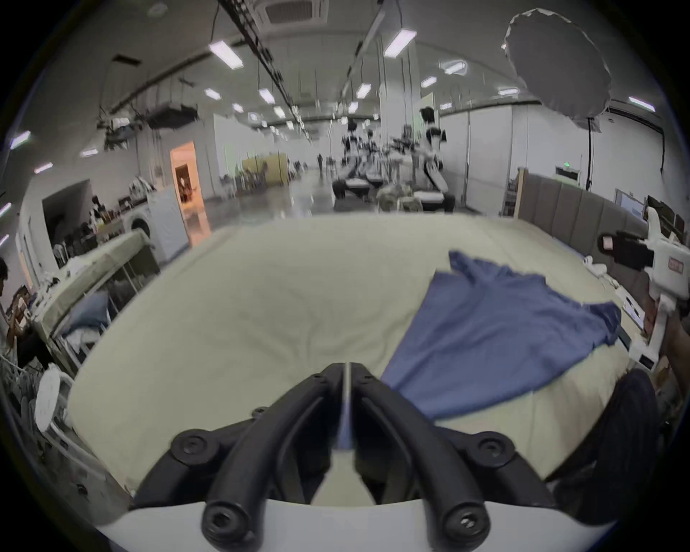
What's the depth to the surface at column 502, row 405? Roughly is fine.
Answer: About 0.2 m.
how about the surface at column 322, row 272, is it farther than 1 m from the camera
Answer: No.
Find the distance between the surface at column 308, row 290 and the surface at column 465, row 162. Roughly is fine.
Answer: About 3.8 m.
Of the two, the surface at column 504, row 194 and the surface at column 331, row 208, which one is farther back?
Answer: The surface at column 331, row 208.
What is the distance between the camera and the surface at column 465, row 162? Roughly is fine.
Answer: About 2.8 m.
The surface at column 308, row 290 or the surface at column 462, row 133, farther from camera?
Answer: The surface at column 462, row 133.
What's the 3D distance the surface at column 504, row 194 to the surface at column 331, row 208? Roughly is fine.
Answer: About 2.8 m.
